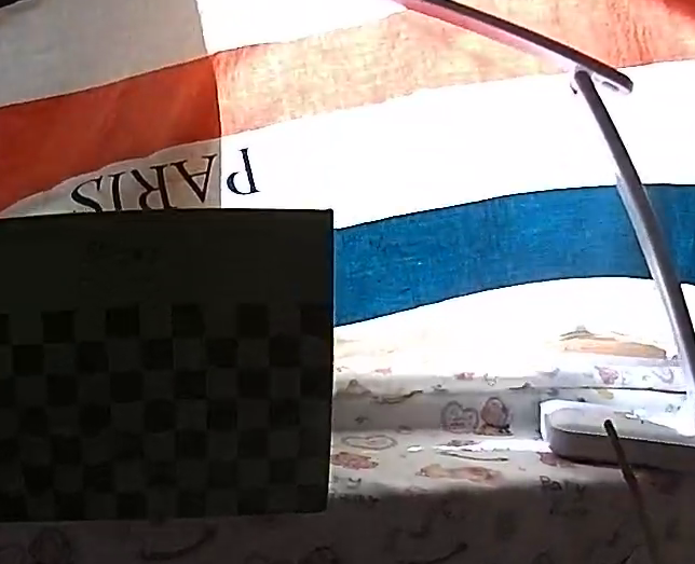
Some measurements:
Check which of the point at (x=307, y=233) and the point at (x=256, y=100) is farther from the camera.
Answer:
The point at (x=256, y=100)
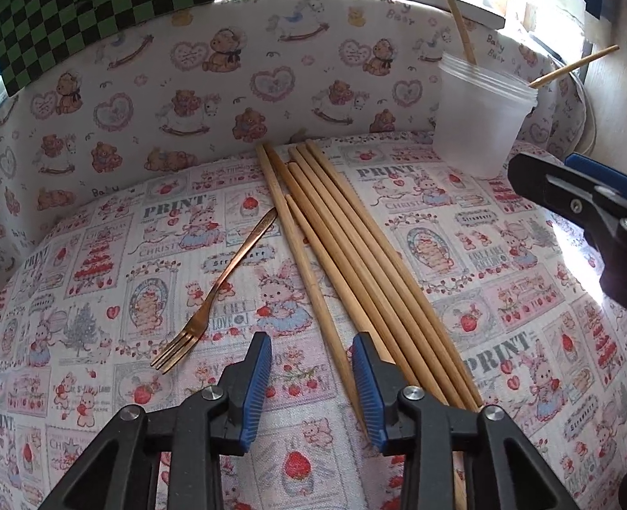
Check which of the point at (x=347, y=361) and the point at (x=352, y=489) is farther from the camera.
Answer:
The point at (x=347, y=361)
